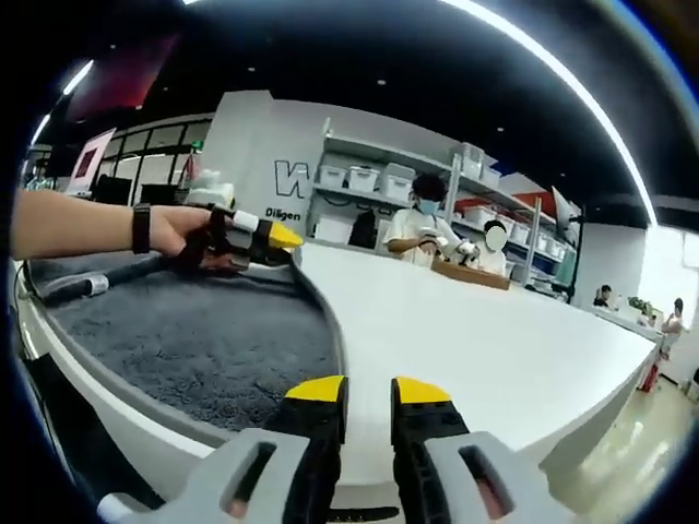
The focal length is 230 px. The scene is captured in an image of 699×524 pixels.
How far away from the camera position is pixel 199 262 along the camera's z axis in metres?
0.239

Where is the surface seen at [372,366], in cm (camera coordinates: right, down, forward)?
(0.8, 7.3, 17.1)

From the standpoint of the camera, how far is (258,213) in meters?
2.639

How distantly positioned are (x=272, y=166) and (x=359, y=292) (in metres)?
2.798

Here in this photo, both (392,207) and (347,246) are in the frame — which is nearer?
(347,246)

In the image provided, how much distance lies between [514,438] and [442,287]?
56.0 centimetres

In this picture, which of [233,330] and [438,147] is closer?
[233,330]

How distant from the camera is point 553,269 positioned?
3.065 m

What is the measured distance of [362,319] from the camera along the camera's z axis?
27.0cm

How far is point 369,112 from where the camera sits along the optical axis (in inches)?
103.82

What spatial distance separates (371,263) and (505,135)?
310.2 cm

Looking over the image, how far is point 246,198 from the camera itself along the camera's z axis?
2.560m

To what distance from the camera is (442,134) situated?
2868 millimetres

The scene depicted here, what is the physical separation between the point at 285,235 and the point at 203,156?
10.013 ft

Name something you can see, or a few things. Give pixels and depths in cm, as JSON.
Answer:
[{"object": "dark grey fluffy towel", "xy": [208, 349], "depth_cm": 13.2}, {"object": "white counter", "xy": [459, 338], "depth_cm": 25.7}]

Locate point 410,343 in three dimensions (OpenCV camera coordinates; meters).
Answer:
(0.048, 0.072, 0.224)

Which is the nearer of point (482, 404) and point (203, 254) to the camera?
point (482, 404)

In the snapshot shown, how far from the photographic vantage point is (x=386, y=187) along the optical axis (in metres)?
2.241
